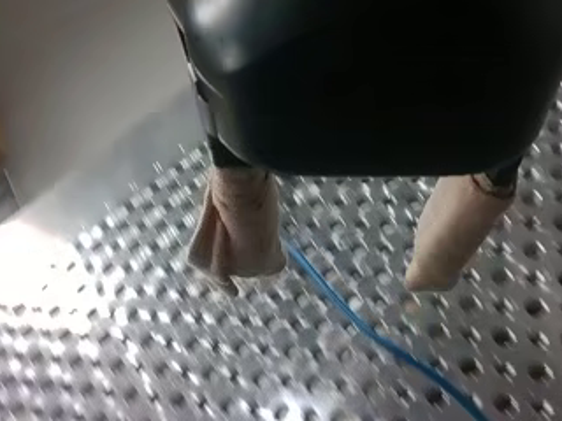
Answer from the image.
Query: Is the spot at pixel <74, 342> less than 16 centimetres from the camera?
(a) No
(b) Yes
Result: (a) No
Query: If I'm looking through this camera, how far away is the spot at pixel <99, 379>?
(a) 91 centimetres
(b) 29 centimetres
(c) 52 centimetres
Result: (b) 29 centimetres
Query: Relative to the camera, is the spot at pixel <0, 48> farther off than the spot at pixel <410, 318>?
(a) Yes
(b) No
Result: (a) Yes
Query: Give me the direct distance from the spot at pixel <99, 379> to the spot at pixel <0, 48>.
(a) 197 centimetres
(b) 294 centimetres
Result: (a) 197 centimetres
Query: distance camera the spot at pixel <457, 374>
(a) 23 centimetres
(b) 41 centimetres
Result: (a) 23 centimetres
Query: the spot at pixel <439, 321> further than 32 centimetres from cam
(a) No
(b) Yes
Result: (a) No
